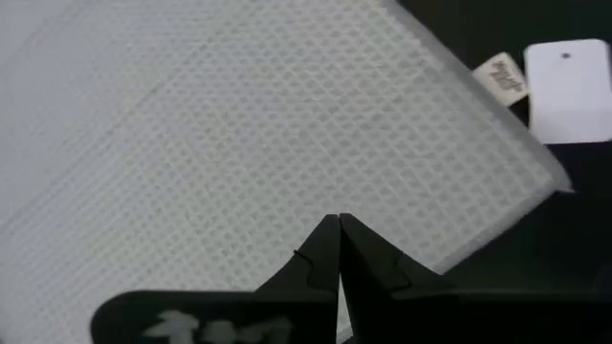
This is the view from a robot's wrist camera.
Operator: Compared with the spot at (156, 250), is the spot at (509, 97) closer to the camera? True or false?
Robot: True.
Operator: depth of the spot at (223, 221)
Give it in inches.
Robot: That's 7.5 inches.
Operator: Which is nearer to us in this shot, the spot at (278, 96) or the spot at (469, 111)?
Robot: It looks like the spot at (469, 111) is nearer.
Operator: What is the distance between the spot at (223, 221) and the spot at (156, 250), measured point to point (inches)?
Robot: Somewhere around 2.1 inches.
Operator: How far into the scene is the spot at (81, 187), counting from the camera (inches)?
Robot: About 8.7 inches from the camera.
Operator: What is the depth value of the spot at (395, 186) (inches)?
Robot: It's about 6.6 inches away.
